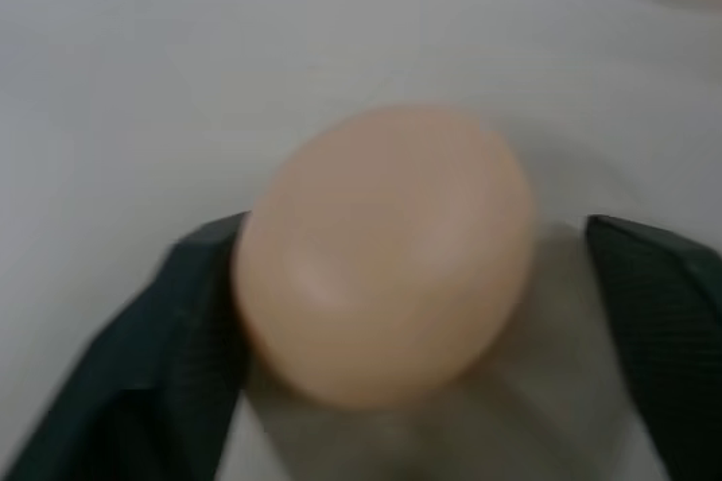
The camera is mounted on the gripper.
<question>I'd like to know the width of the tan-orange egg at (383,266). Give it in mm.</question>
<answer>49</answer>
